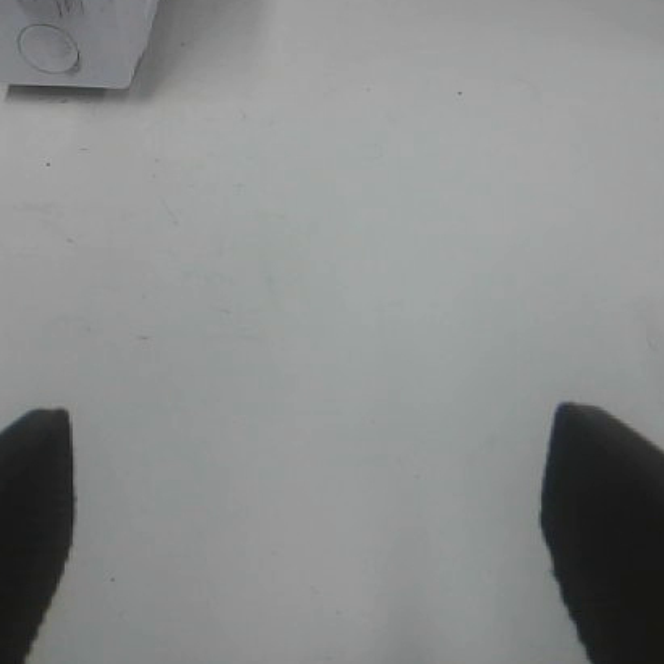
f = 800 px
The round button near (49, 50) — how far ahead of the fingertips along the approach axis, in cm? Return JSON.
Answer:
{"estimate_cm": 41.2}
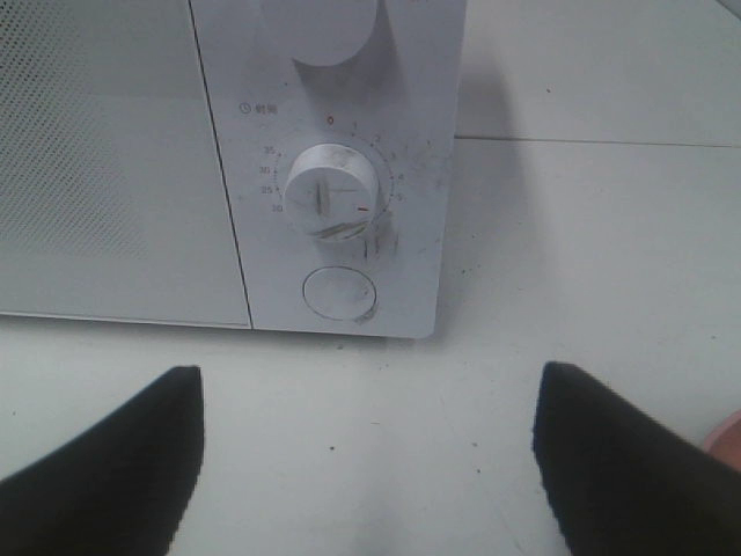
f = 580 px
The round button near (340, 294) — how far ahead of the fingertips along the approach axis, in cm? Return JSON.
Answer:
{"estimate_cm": 15.3}
